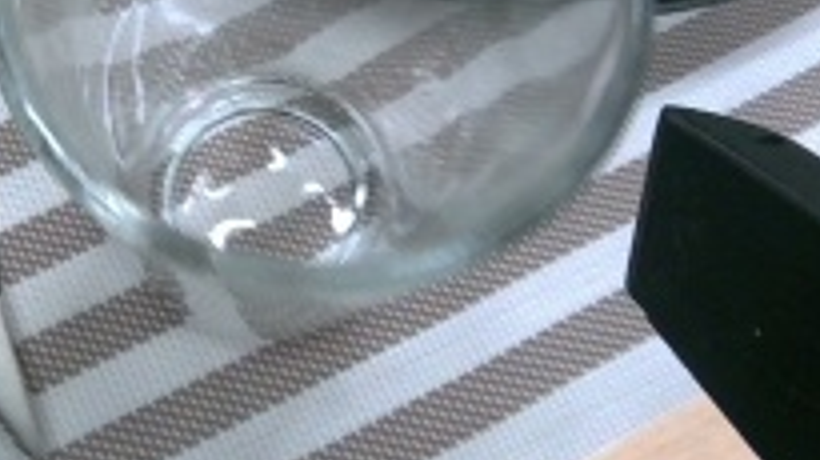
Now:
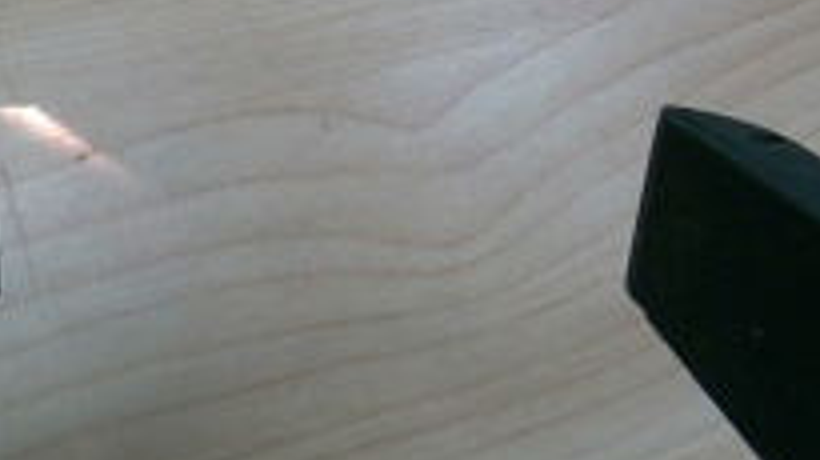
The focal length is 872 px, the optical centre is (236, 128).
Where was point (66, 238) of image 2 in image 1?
out of view
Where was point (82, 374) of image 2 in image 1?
out of view
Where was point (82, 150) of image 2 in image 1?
out of view
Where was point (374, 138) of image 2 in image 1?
out of view
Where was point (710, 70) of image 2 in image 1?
out of view
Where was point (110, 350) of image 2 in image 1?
out of view
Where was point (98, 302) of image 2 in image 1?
out of view
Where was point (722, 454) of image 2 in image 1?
out of view
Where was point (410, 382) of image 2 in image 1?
out of view
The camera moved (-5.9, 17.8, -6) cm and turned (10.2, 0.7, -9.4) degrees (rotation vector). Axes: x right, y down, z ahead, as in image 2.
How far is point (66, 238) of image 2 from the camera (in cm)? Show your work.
Same point in image 1: out of view, so can't triangulate
Depth by eye ~ 15.9 cm
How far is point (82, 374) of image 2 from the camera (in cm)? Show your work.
Same point in image 1: out of view, so can't triangulate
Depth by eye ~ 14.9 cm
